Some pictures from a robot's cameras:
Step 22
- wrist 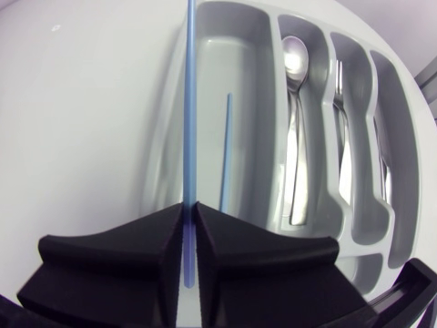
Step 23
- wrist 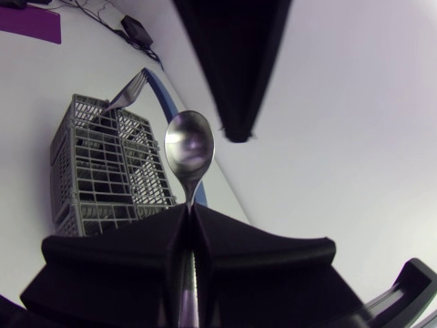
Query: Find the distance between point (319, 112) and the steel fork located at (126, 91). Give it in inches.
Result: 24.5in
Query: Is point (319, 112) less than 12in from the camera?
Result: no
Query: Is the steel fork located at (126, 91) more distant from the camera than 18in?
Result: no
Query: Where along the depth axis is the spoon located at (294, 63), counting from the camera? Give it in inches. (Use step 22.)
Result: 7.8in
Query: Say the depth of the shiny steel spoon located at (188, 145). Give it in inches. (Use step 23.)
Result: 4.2in
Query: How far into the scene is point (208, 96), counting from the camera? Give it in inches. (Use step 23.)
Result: 32.4in
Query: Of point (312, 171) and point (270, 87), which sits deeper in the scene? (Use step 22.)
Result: point (312, 171)
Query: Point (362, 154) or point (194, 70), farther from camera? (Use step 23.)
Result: point (194, 70)
